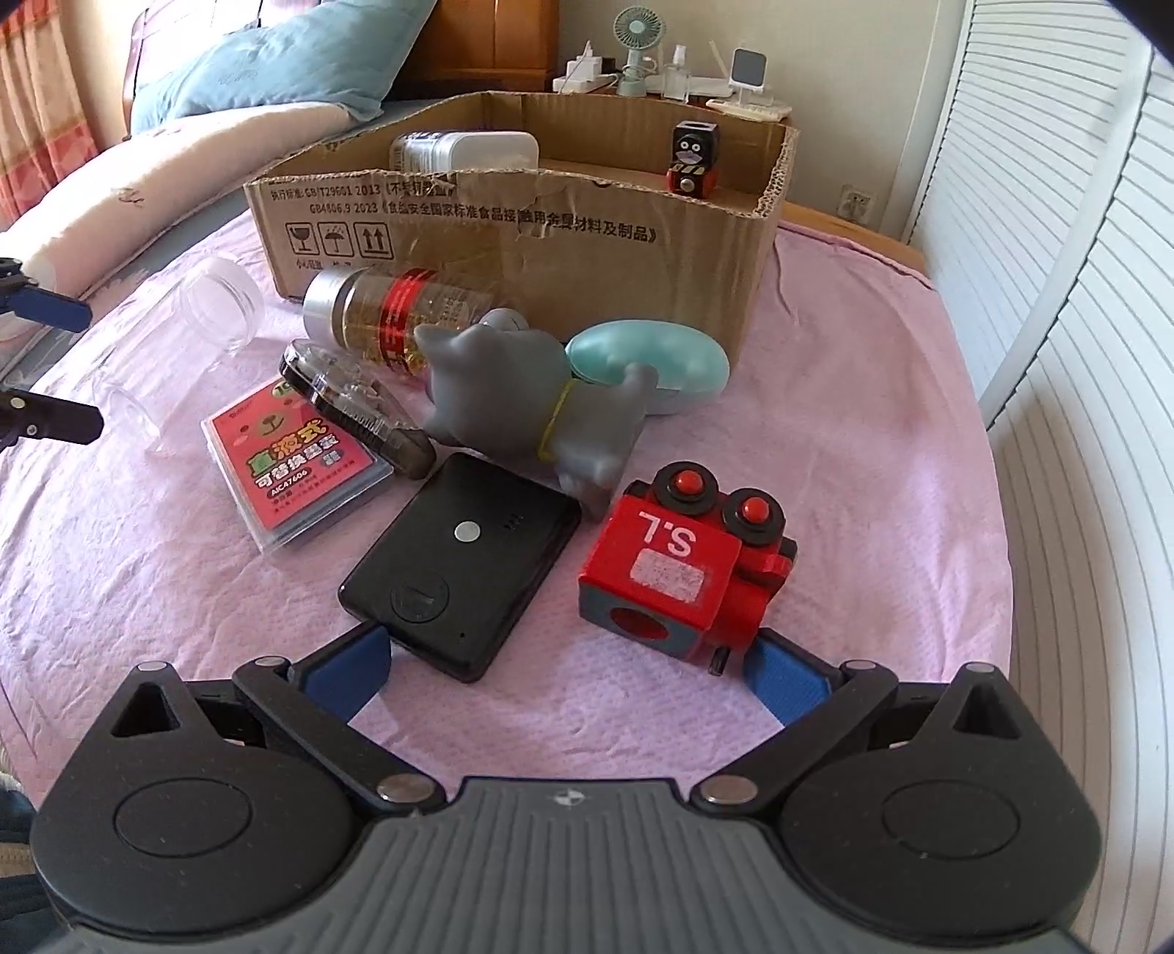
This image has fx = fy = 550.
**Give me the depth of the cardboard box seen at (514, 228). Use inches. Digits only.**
7

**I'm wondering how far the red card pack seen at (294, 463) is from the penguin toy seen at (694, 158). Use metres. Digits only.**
0.30

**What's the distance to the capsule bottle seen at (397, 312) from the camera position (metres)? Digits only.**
0.19

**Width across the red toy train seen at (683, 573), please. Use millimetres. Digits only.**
48

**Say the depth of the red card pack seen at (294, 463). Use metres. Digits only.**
0.18

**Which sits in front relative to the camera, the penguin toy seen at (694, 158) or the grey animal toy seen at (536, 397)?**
grey animal toy

